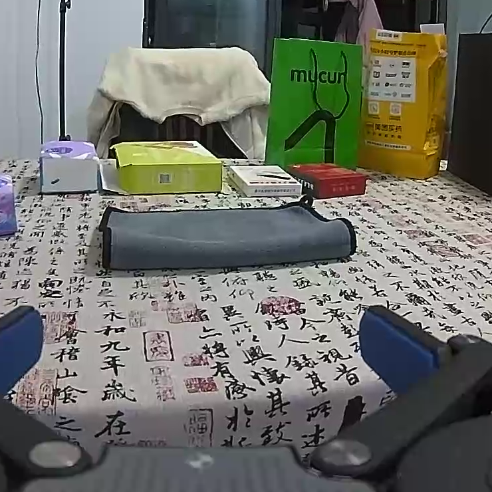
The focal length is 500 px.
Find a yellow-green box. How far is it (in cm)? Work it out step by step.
Position in the image: (147, 166)
Edge pixels: (117, 168), (222, 165)
Size in pixels = sqrt((222 - 117)**2 + (168 - 165)**2) = 105 px
Actual size ~ 17.1 cm
Depth = focal length * actual size / size in pixels = 500 * 17.1 / 105 = 81.4 cm
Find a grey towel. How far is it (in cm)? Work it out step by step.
Position in the image: (292, 232)
Edge pixels: (102, 241), (353, 228)
Size in pixels = sqrt((353 - 102)**2 + (241 - 228)**2) = 251 px
Actual size ~ 28.6 cm
Depth = focal length * actual size / size in pixels = 500 * 28.6 / 251 = 57.0 cm
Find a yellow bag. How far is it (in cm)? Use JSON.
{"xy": [403, 127], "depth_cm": 96.2}
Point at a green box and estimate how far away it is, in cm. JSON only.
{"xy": [314, 109], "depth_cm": 94.9}
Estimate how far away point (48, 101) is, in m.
2.02
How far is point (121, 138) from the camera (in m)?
1.72
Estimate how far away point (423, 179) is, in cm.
97.1
